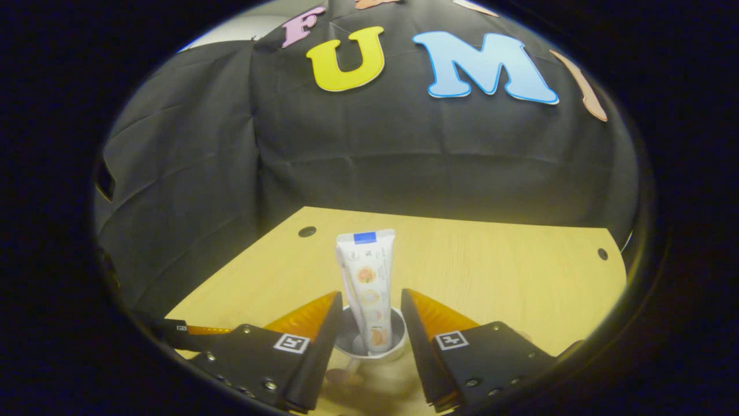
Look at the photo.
Query: Quick sanity check: the point at 316,218 more than 960 mm out from the camera? (Y/N)
Result: N.
Query: The point at 330,97 is how far from the camera? Report lengths in millimetres.
Result: 503
Query: How far off is the point at 464,85 from whoever took this picture? Report lengths in millimetres.
Result: 318
